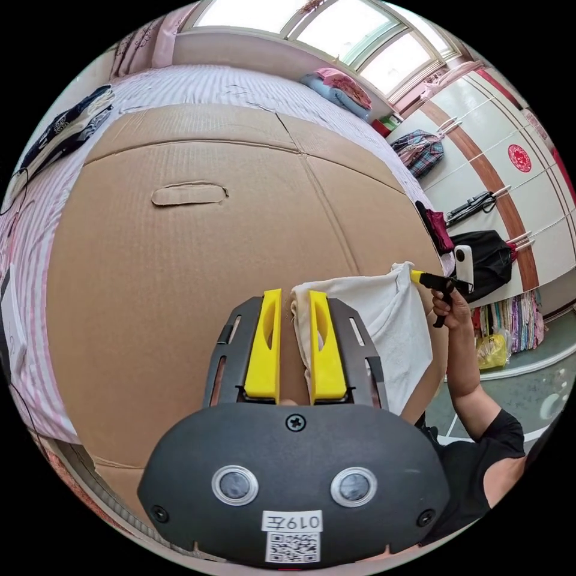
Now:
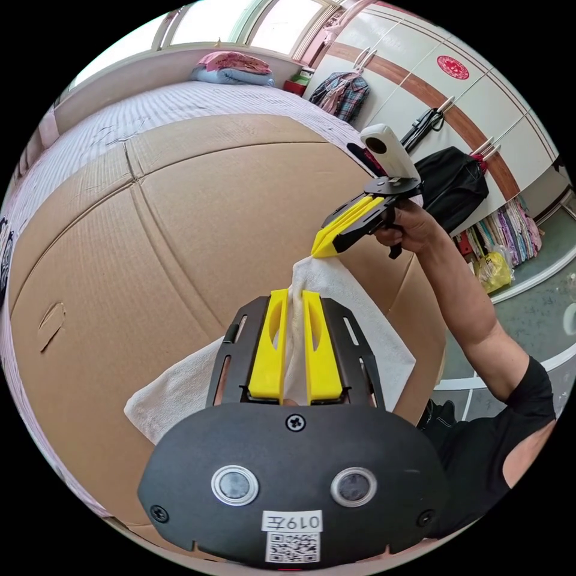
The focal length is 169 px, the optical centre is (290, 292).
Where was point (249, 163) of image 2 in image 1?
[368, 190]
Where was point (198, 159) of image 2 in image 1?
[340, 167]
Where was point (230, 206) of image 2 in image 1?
[363, 213]
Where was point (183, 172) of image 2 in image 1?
[334, 171]
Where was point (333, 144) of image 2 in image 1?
[407, 197]
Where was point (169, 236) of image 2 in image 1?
[332, 208]
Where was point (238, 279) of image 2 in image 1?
[367, 256]
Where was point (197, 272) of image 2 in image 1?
[348, 239]
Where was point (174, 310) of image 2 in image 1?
[335, 252]
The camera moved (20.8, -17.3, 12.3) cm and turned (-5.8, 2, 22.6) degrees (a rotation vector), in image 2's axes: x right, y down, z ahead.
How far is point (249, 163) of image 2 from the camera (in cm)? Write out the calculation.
Same point in image 1: (368, 190)
Lens distortion: too large to triangulate
Depth ~ 36.9 cm
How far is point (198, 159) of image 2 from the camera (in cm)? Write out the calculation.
Same point in image 1: (340, 167)
Lens distortion: too large to triangulate
Depth ~ 31.9 cm
